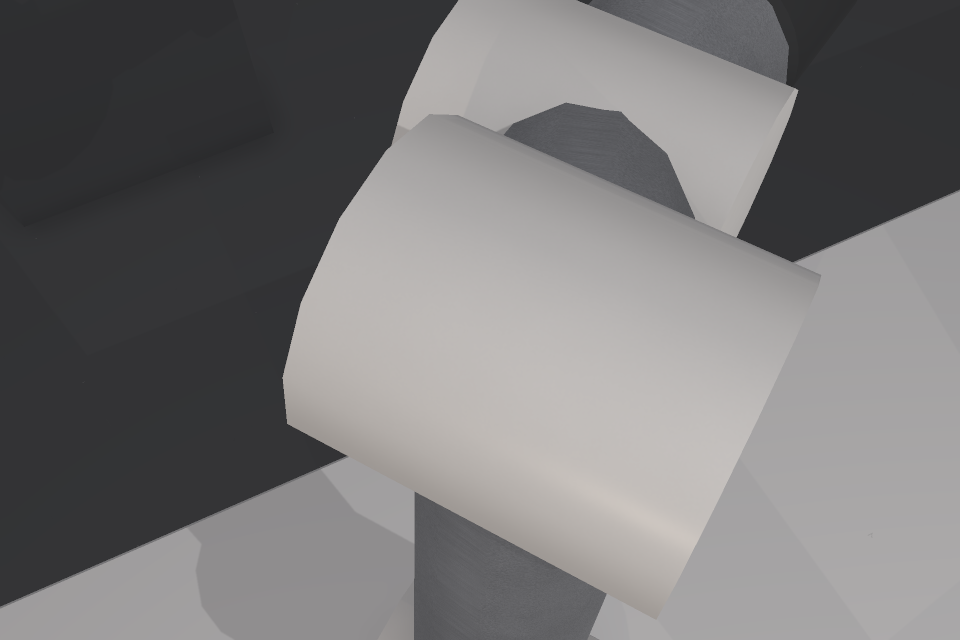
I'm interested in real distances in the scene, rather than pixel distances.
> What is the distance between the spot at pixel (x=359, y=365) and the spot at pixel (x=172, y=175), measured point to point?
approx 1.48 meters
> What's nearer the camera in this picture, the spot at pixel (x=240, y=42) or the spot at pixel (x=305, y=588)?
Looks like the spot at pixel (x=305, y=588).
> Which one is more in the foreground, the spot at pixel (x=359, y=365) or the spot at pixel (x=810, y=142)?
Pretty sure it's the spot at pixel (x=359, y=365).
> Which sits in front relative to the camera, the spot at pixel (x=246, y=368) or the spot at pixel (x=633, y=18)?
I'd say the spot at pixel (x=633, y=18).
